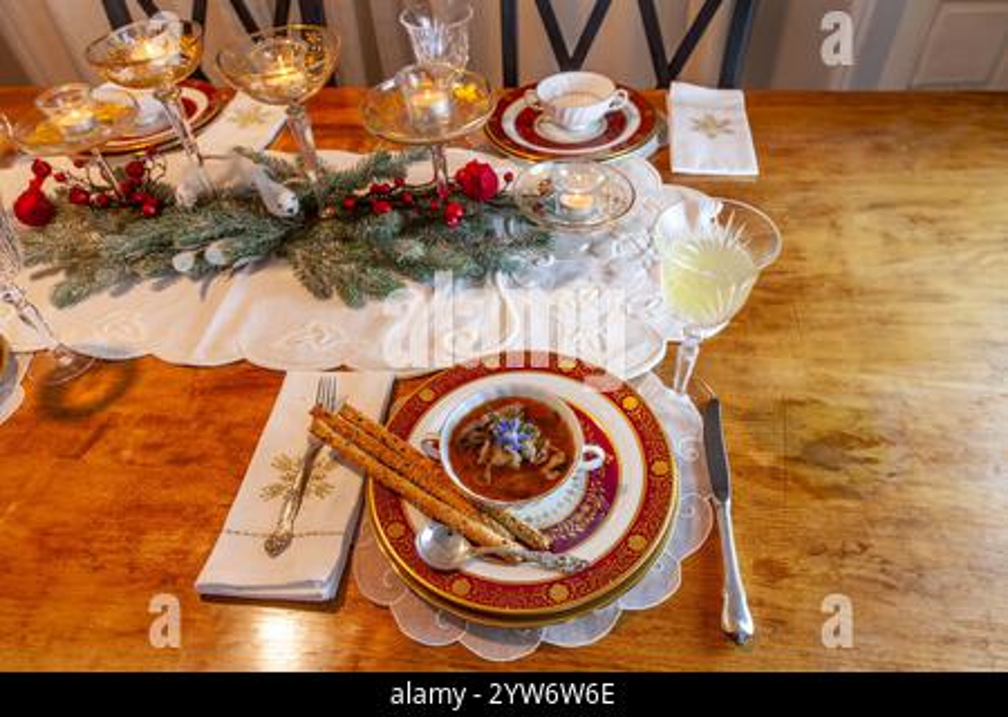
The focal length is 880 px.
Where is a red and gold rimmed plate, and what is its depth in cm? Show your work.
Position in the image: (570, 516)
Edges: (395, 565), (666, 442)
Apparent size = √((666 - 395)² + (565 - 442)²) = 298 px
True size ≈ 25.0 cm
Depth = focal length × true size / apparent size = 880 × 25.0 / 298 = 73.8 cm
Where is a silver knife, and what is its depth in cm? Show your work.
Position in the image: (724, 527)
Edges: (711, 399), (740, 644)
Apparent size = √((740 - 711)² + (644 - 399)²) = 247 px
True size ≈ 19.6 cm
Depth = focal length × true size / apparent size = 880 × 19.6 / 247 = 69.8 cm
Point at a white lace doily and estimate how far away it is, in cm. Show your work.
Position in the image: (583, 626)
Edges: (408, 635), (708, 487)
Apparent size = √((708 - 408)² + (635 - 487)²) = 335 px
True size ≈ 27.9 cm
Depth = focal length × true size / apparent size = 880 × 27.9 / 335 = 73.3 cm
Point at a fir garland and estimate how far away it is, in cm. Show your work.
Position in the image: (305, 240)
Edges: (28, 245), (547, 236)
Apparent size = √((547 - 28)² + (245 - 236)²) = 519 px
True size ≈ 61.9 cm
Depth = focal length × true size / apparent size = 880 × 61.9 / 519 = 105.0 cm
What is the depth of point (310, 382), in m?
0.893
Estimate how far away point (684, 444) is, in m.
0.825
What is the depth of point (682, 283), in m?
0.850
